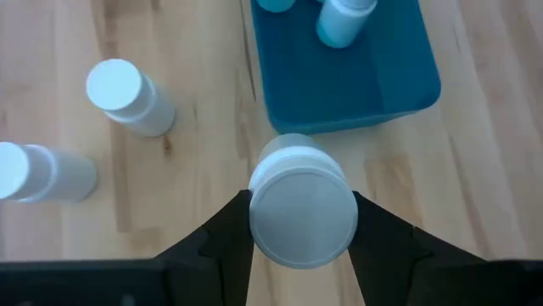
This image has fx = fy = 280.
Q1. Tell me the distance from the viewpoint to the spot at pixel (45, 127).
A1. 24.7 cm.

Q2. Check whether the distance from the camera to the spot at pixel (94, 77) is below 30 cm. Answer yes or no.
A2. Yes.

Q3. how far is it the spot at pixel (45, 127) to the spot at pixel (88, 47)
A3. 8.5 cm.

